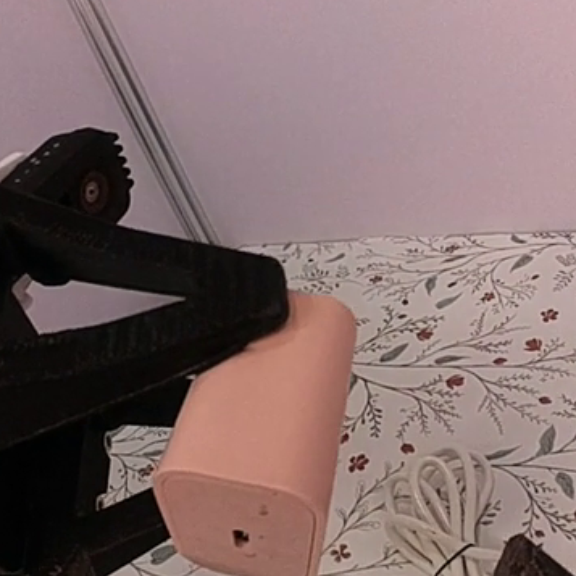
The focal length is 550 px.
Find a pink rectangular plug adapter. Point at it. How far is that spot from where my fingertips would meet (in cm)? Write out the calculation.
Where the fingertips would meet: pixel (294, 575), depth: about 9.3 cm
Pink rectangular plug adapter: pixel (244, 476), depth: about 7.6 cm
Ahead = object depth - fingertip depth = 7.6 - 9.3 = -1.7 cm
Right of the fingertips: about -0.7 cm
Down from the fingertips: about -2.6 cm
Straight-line distance = sqrt(ahead^2 + right^2 + down^2) = sqrt((-1.7)^2 + (-0.7)^2 + (-2.6)^2) = 3.2 cm
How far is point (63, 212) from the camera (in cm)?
10.7
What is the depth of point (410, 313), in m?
0.537
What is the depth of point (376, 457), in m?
0.404
